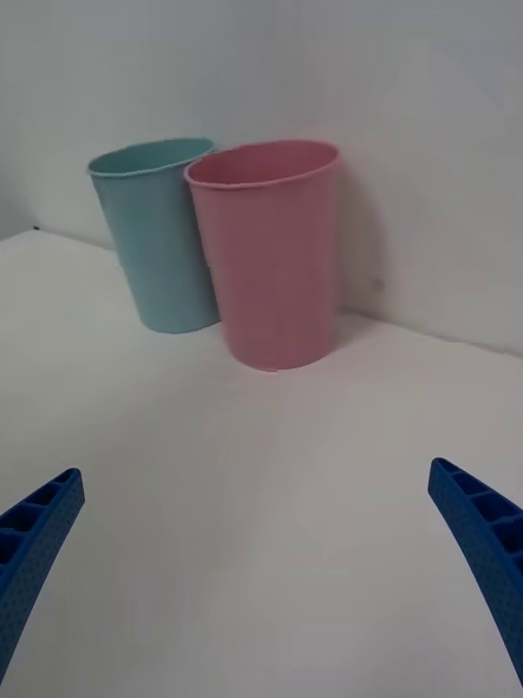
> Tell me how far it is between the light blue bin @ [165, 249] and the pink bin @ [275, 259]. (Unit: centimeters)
16.8 centimeters
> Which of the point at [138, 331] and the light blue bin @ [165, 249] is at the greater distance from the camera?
the point at [138, 331]
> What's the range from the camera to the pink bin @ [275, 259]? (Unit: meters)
0.468 meters
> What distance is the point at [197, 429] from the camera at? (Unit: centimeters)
48.7 centimeters
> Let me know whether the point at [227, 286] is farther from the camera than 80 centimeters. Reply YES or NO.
NO
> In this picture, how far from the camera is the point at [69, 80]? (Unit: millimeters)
740 millimeters
